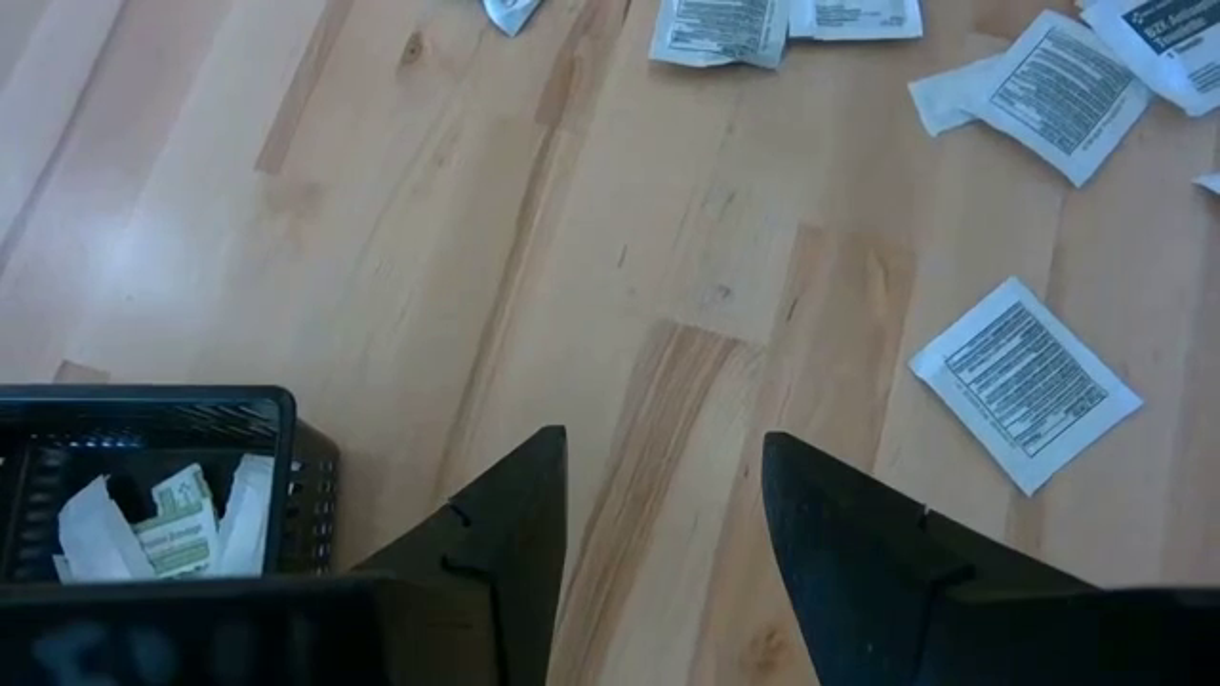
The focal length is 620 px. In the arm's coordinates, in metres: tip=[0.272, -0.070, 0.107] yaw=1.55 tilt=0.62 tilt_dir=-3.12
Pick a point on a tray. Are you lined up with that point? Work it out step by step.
Tray: at (155, 475)
Spot straight below the gripper: (655, 487)
Gap right in the picture ~ -0.183 m
Gap up in the picture ~ 0.004 m
Picture right, in the arm's axes = (cos(yaw), sin(yaw)) = (cos(1.55), sin(1.55)) = (0.021, 1.000)
Picture up, in the arm's axes = (-sin(yaw), cos(yaw)) = (-1.000, 0.021)
Move = gap right * picture right + gap up * picture up = -0.183 * (0.021, 1.000) + 0.004 * (-1.000, 0.021) = (-0.008, -0.183) m
Goal = tip + move = (0.272, -0.070) + (-0.008, -0.183) = (0.264, -0.253) m
Length of the move = sqrt((-0.008)**2 + (-0.183)**2) = 0.183 m
Lined up (within 0.02 m)? 0.183 >= 0.02, so no
